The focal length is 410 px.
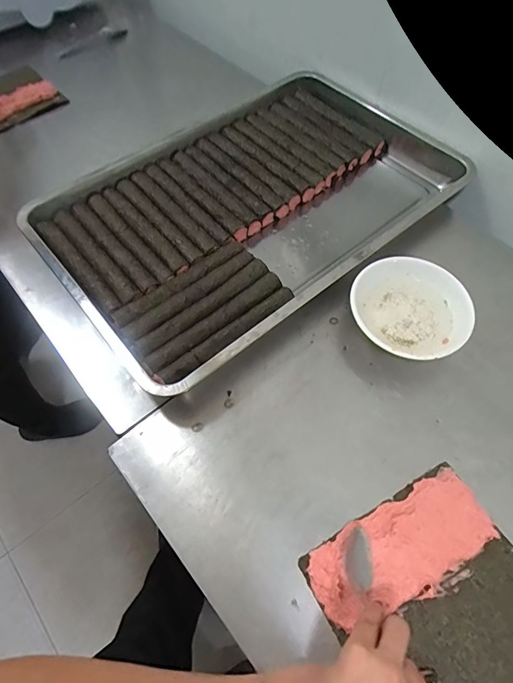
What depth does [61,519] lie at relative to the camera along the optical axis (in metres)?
1.141

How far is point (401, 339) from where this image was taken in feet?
1.673

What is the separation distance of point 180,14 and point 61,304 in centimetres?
73.6

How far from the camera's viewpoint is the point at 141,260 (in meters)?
0.552

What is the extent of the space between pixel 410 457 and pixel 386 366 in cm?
11.3

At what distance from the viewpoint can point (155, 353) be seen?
1.589 ft

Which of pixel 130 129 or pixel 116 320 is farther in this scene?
pixel 130 129

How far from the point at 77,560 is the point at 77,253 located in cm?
93.2

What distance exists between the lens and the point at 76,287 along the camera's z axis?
0.505 meters

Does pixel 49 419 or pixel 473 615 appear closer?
pixel 473 615

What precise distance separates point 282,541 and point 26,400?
978 millimetres

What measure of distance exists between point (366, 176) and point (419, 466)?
488 millimetres

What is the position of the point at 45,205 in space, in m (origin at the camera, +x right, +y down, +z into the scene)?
(-0.300, -0.193, 0.583)

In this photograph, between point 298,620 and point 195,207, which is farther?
point 195,207

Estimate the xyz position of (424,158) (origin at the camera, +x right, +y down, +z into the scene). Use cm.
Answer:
(30.0, -32.7, 73.1)

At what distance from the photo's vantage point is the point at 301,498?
43.2cm

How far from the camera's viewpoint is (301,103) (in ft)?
2.404

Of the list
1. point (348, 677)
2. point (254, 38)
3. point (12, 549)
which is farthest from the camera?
point (12, 549)

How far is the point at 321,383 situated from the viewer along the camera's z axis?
496 mm

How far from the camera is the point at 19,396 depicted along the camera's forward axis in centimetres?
111.3

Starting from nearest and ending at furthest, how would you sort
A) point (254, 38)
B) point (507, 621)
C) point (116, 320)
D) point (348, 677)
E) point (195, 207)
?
point (348, 677)
point (507, 621)
point (116, 320)
point (195, 207)
point (254, 38)

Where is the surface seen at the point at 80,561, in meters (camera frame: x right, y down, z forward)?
(-0.477, 0.597, 1.109)

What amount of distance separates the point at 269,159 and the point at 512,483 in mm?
553
